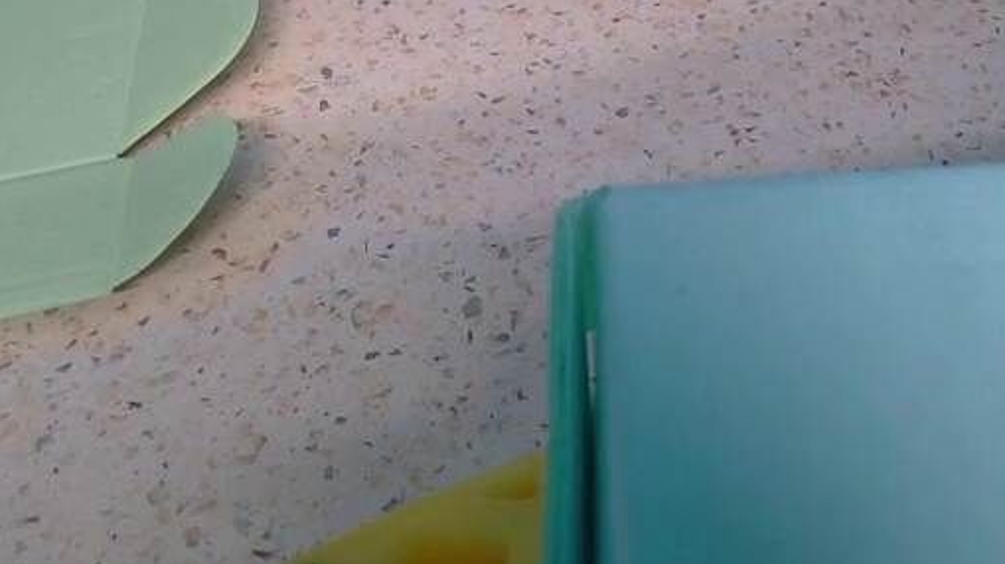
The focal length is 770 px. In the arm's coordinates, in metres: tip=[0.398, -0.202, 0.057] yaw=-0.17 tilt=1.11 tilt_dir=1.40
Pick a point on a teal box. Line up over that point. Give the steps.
Teal box: at (913, 430)
Spot straight below the gripper: (606, 494)
Offset right in the image ~ 0.020 m
Offset up in the image ~ -0.010 m, after correcting for the viewing angle (in raw pixels, the point is above the landing spot)
Image right, in the arm's axes = (cos(yaw), sin(yaw)) = (cos(-0.17), sin(-0.17)) = (0.986, -0.169)
Image up, in the arm's axes = (-sin(yaw), cos(yaw)) = (0.169, 0.986)
Move = offset right * image right + offset up * image up = 0.020 * (0.986, -0.169) + (-0.010) * (0.169, 0.986) = (0.018, -0.013) m
Target = tip + move = (0.398, -0.202) + (0.018, -0.013) = (0.416, -0.215) m
Distance to move = sqrt(0.018**2 + (-0.013)**2) = 0.022 m
Already lined up (within 0.02 m)? 0.022 >= 0.02, so no
